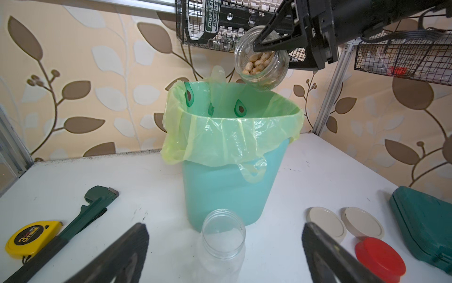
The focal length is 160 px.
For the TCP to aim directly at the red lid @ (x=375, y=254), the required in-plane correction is 294 mm right and 234 mm down.
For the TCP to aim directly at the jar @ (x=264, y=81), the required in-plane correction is 73 mm right and 50 mm up.
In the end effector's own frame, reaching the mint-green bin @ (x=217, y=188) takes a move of 13 mm left, 95 mm down and 138 mm forward.
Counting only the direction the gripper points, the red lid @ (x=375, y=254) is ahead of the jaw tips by 117 mm.
